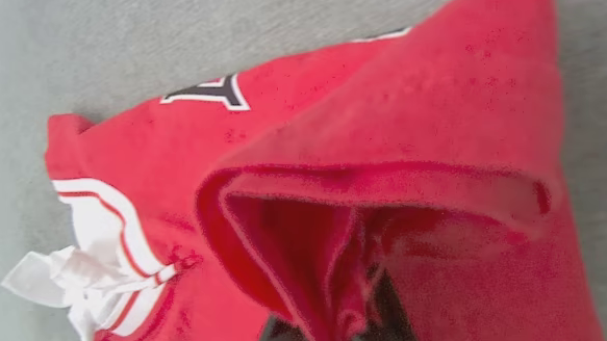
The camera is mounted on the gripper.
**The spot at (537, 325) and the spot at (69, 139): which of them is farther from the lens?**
The spot at (69, 139) is further.

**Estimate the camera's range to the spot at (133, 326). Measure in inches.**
12.1in from the camera.

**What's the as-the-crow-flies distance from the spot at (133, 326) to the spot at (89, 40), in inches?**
Close to 7.9in.

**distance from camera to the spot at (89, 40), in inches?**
Around 14.6in.

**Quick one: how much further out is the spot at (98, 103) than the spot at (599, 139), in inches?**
The gap is 8.5in.

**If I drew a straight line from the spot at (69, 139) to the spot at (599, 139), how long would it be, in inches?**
About 12.6in, straight-line.

